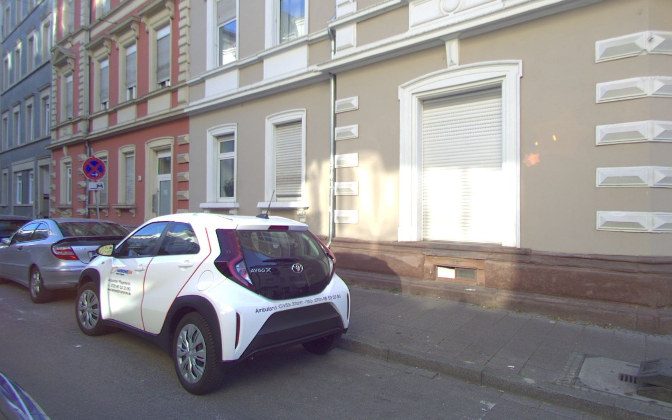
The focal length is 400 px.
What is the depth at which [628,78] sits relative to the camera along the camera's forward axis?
4.92 m

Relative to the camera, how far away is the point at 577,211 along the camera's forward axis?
5281 mm

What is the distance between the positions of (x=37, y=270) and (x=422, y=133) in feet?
22.0

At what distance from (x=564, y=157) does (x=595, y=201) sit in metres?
0.68

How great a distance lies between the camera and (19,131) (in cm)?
2295

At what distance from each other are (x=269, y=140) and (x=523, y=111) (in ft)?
18.3

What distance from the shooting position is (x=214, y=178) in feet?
35.6

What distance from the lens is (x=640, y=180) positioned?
4858 millimetres

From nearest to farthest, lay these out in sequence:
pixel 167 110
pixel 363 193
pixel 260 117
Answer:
1. pixel 363 193
2. pixel 260 117
3. pixel 167 110

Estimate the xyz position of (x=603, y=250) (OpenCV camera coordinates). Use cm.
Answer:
(341, 50, 511)

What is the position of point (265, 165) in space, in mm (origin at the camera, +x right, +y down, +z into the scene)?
(-1677, -1035, 9352)

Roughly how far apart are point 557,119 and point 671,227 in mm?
1828

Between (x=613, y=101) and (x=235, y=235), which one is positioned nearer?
(x=235, y=235)

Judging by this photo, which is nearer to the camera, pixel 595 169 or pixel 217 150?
pixel 595 169

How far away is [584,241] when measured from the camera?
17.2 feet

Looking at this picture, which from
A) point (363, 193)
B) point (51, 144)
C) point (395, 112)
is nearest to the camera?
point (395, 112)

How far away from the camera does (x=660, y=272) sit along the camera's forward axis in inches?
185

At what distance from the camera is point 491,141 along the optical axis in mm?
6220

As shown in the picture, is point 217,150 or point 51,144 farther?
point 51,144

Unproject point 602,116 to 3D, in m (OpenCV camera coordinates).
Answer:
(3.42, -1.16, 5.09)

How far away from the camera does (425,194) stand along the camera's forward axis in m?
6.93

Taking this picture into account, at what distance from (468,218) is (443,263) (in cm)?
82

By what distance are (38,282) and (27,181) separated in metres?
19.5
